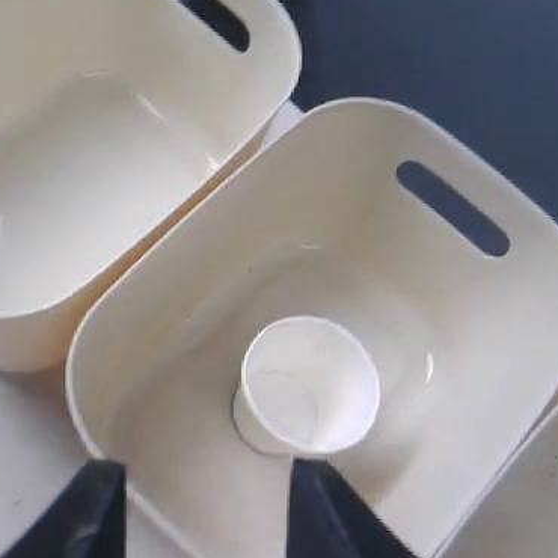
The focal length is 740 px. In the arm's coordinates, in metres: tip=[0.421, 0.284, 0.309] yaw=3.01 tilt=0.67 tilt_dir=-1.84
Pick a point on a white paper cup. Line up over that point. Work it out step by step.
White paper cup: pixel (309, 391)
Going straight down, the gripper lands at: (138, 536)
Gap right in the image ≈ 0.105 m
Gap up in the image ≈ 0.090 m
Image right, in the arm's axes = (cos(yaw), sin(yaw)) = (cos(3.01), sin(3.01)) = (-0.991, 0.131)
Image up, in the arm's axes = (-sin(yaw), cos(yaw)) = (-0.131, -0.991)
Move = gap right × image right + gap up × image up = 0.105 × (-0.991, 0.131) + 0.090 × (-0.131, -0.991) = (-0.116, -0.075) m
Goal = tip + move = (0.421, 0.284) + (-0.116, -0.075) = (0.305, 0.209) m
Distance to move = √((-0.116)² + (-0.075)²) = 0.138 m
Lined up before moving (within 0.02 m)? 0.138 ≥ 0.02, so no
